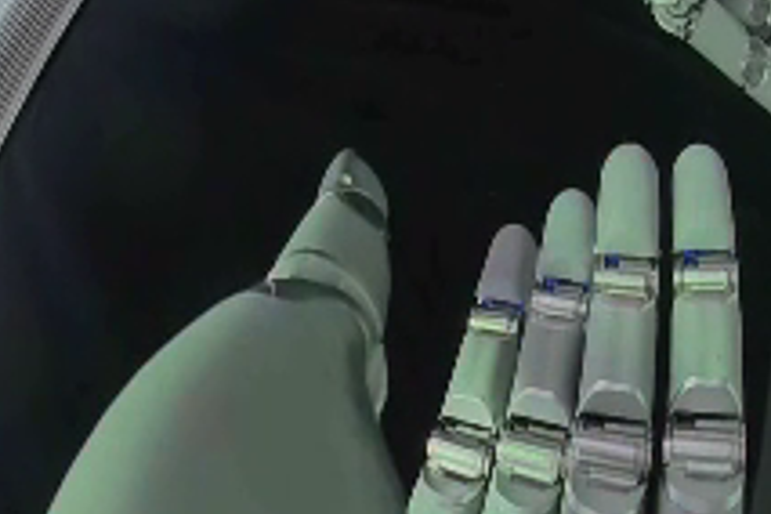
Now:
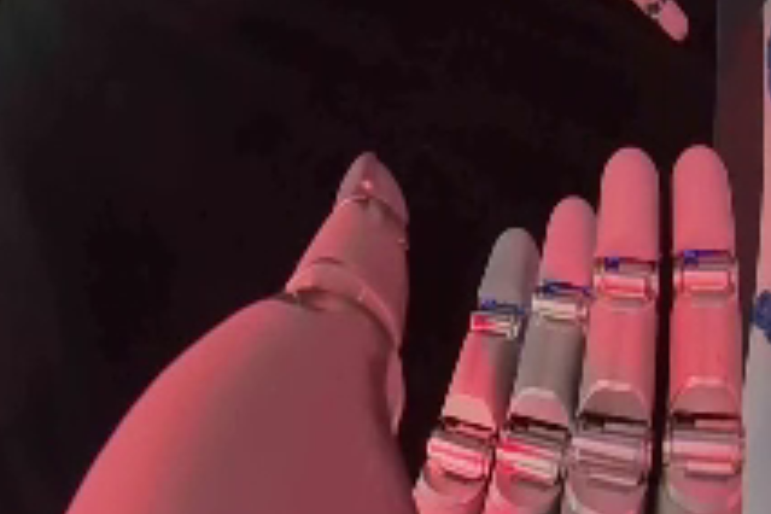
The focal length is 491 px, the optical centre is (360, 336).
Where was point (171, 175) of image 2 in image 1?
[234, 235]
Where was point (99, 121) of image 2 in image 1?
[158, 182]
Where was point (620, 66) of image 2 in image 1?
[675, 103]
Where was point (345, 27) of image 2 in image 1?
[401, 80]
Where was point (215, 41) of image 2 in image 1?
[271, 100]
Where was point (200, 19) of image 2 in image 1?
[255, 78]
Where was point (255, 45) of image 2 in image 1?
[311, 102]
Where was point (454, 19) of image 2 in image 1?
[508, 67]
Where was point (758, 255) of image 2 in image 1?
out of view
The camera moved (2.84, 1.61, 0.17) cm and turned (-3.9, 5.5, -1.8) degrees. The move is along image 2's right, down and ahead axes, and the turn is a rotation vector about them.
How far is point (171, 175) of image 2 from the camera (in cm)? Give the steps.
Same point in image 1: (234, 235)
Lens distortion: too large to triangulate
Depth by eye ≈ 68.7 cm
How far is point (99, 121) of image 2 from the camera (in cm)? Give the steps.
Same point in image 1: (158, 182)
Lens distortion: too large to triangulate
Depth by eye ≈ 74.2 cm
